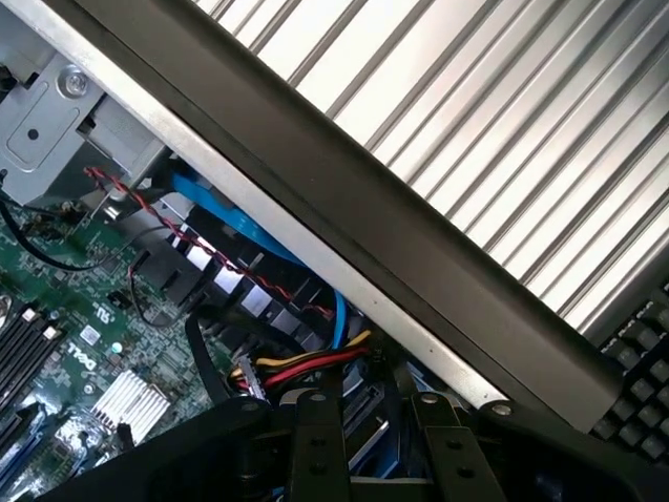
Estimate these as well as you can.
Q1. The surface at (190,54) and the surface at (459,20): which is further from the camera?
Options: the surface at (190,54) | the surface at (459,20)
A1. the surface at (459,20)

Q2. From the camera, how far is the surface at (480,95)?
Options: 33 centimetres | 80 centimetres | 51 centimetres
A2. 33 centimetres

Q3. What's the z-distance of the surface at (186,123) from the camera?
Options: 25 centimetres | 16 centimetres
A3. 16 centimetres

